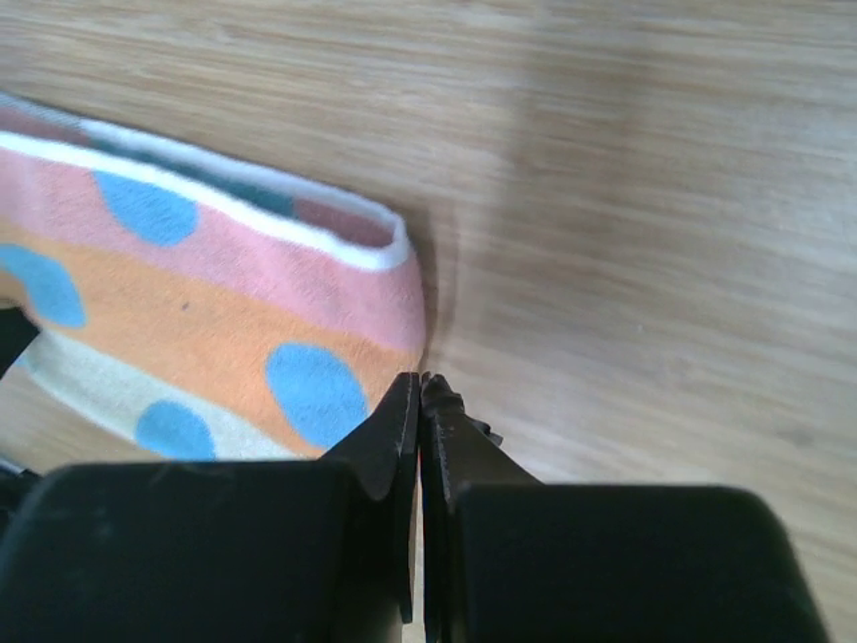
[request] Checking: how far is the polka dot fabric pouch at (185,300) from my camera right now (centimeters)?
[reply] 19.7 cm, roughly.
